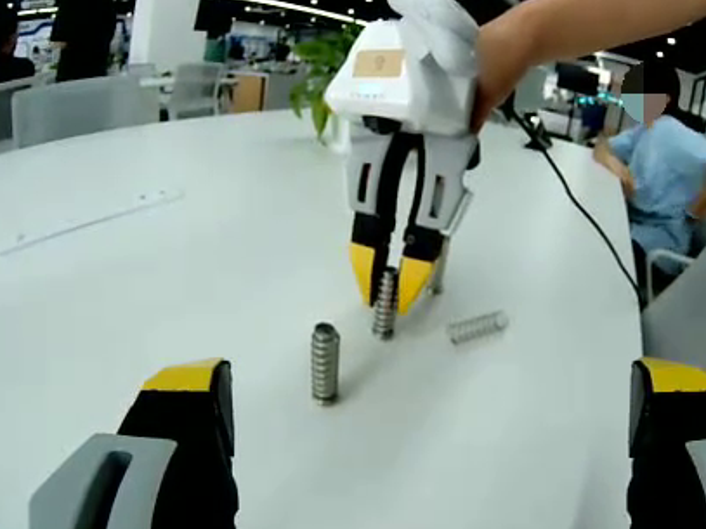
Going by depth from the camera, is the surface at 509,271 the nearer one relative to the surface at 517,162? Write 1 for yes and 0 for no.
1

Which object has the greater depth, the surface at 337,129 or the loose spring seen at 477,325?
surface at 337,129

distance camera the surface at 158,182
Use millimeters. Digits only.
513

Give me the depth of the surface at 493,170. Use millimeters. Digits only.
772

